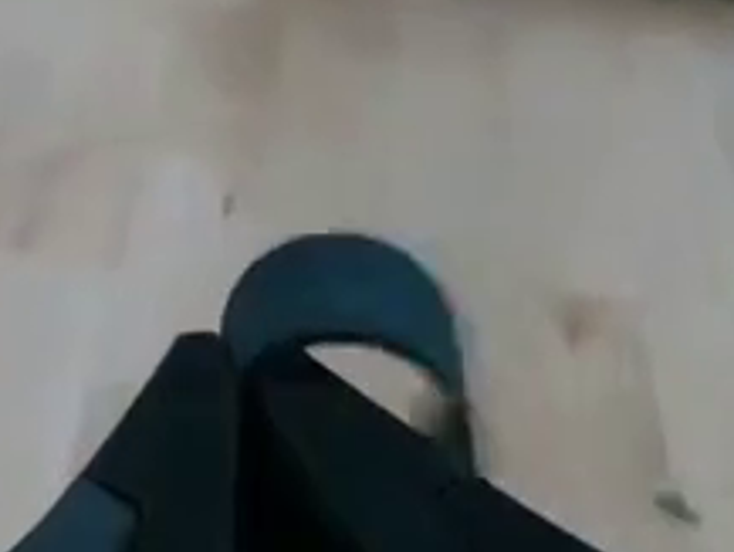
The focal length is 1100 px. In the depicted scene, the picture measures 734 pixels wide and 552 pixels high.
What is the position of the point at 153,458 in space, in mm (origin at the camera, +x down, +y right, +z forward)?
(13, -15, 77)

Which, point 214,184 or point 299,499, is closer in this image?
point 299,499

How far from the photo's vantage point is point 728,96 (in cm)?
50.9

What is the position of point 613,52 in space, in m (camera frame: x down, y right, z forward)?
(-0.100, 0.106, 0.514)

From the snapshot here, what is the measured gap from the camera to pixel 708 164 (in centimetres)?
47.8

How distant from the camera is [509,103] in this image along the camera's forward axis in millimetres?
477

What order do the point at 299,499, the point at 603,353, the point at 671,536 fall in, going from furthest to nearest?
1. the point at 603,353
2. the point at 671,536
3. the point at 299,499

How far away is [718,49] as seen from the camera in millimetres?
530

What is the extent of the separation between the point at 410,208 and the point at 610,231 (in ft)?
0.246

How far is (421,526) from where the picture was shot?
7.0cm

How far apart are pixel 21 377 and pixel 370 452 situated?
0.285m

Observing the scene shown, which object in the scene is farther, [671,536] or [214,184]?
[214,184]

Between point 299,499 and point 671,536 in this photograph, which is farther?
point 671,536

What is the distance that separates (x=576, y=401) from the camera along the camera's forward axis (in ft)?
1.270

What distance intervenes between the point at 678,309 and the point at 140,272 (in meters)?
0.191

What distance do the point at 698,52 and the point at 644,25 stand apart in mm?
26

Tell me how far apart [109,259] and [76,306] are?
24 mm

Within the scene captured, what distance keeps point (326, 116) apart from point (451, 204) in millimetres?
63

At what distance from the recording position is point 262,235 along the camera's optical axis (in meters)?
0.403

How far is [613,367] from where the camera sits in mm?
400

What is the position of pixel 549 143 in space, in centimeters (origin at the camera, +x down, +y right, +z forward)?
(-5.4, 7.1, 46.7)

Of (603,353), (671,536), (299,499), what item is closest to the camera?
(299,499)

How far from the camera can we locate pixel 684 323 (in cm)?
42.0
